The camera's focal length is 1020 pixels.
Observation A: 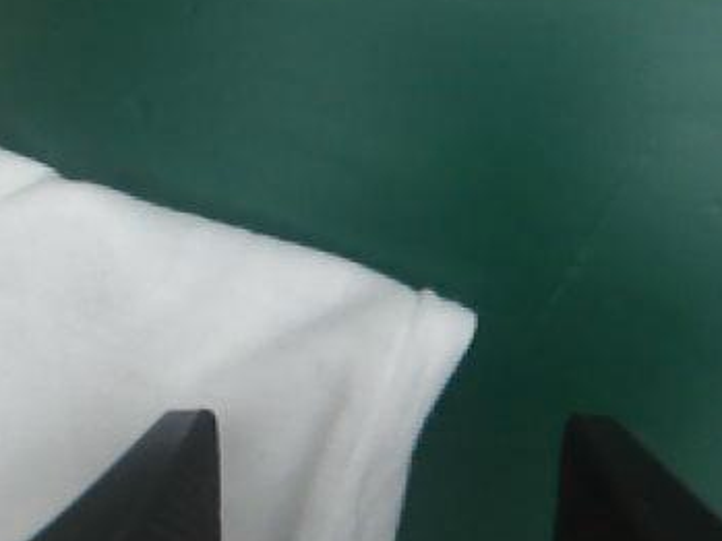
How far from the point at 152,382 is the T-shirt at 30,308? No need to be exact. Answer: Around 21 mm, point to point.
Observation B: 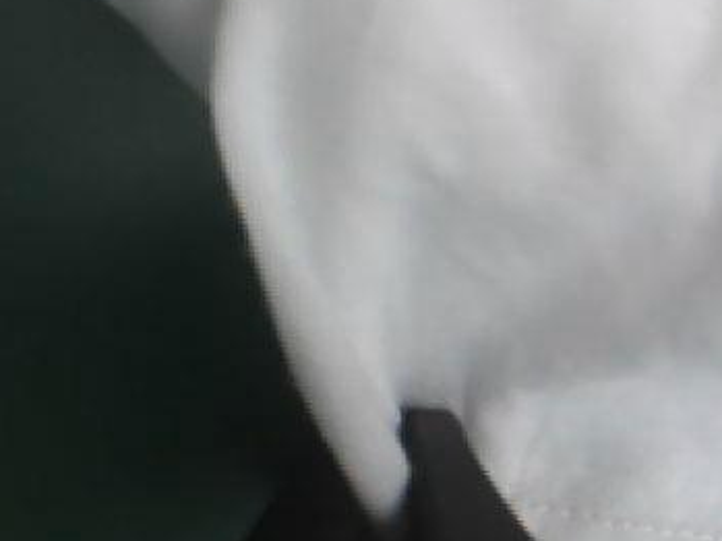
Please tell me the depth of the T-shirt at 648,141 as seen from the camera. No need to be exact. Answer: Somewhere near 108 mm.
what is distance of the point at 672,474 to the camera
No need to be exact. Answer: The point at 672,474 sits about 120 mm away.
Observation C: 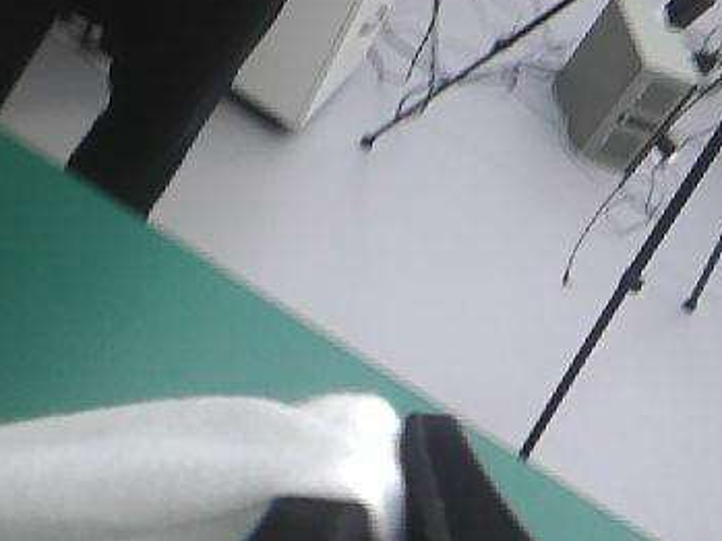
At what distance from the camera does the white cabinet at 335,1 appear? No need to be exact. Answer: Looks like 2055 mm.
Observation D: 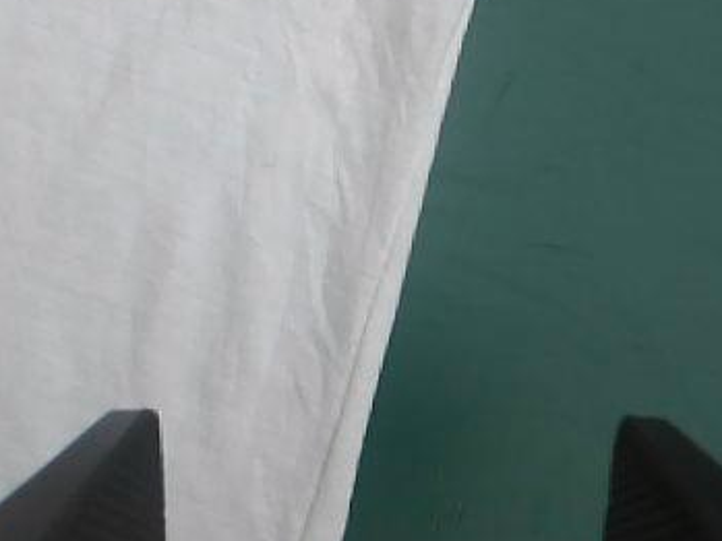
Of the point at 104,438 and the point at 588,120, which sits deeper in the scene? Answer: That would be the point at 588,120.
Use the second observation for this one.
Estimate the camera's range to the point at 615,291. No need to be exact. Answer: Its depth is about 112 mm.
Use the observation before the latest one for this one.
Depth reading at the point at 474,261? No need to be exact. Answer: Its depth is about 2238 mm.
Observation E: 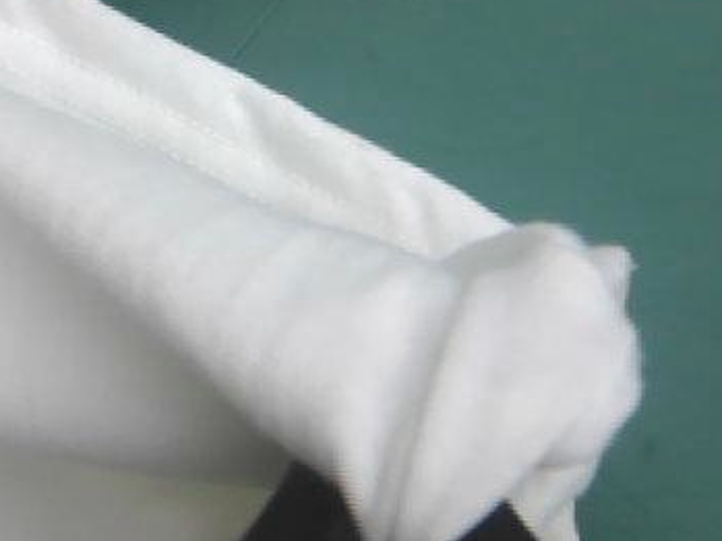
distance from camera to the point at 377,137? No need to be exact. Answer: About 191 mm.
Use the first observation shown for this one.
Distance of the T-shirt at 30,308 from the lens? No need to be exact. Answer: Somewhere near 146 mm.
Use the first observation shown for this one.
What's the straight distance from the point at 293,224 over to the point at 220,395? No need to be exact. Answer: roughly 26 mm
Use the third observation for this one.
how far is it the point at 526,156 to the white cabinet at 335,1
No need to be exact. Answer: I get 772 mm.
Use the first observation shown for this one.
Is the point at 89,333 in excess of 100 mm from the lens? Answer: Yes
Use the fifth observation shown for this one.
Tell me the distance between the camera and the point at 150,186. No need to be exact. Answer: Looks like 160 mm.
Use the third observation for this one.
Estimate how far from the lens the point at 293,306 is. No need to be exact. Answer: About 1931 mm from the camera.
